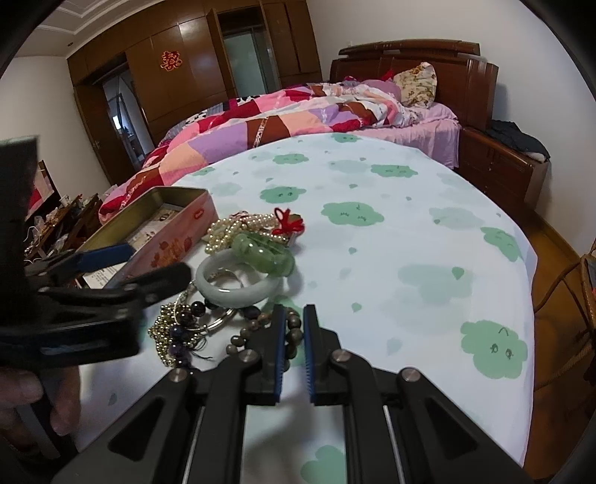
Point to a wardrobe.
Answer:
(179, 67)

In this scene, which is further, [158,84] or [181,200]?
[158,84]

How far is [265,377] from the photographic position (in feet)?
0.221

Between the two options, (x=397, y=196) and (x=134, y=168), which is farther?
(x=134, y=168)

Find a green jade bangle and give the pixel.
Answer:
(265,253)

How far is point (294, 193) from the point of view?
30.4 centimetres

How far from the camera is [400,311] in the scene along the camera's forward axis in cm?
15.1

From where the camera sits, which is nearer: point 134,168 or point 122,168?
point 122,168

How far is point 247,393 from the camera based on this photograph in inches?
2.43

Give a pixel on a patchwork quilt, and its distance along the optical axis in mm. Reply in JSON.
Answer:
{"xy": [261, 127], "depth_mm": 859}

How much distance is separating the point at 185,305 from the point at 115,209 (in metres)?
0.925

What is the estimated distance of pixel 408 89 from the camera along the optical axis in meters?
1.049

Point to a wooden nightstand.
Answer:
(503, 168)

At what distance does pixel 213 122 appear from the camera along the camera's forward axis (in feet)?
3.221

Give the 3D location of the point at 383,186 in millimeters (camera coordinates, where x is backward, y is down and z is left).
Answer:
(-273, -89, -122)

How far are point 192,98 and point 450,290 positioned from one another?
3.451 metres

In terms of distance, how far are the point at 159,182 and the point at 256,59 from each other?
363.3 cm

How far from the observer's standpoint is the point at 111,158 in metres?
2.527

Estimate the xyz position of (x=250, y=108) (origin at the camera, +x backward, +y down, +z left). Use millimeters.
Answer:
(-1026, -778, 217)

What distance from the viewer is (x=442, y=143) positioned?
951 millimetres

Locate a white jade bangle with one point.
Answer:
(238, 285)

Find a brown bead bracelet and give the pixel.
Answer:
[291, 335]

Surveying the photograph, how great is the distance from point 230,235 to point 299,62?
11.658 ft
